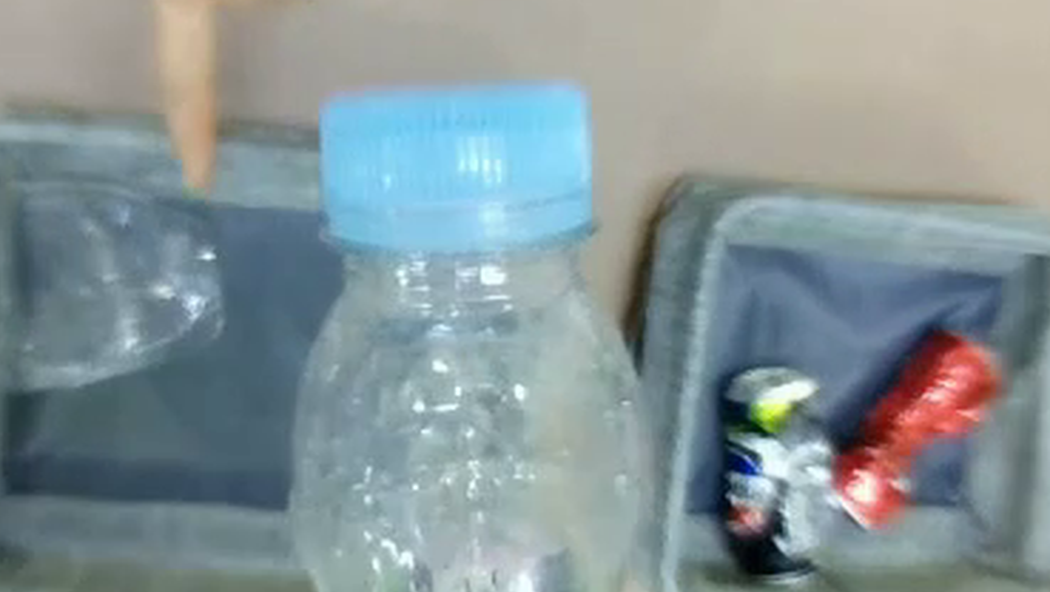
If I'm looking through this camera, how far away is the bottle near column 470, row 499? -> 10.2 cm
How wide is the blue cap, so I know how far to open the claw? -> 1.7 cm
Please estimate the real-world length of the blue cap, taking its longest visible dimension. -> 2.9 cm
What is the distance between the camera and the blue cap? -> 10.3 cm
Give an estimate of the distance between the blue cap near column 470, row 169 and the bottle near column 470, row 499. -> 3.3 cm
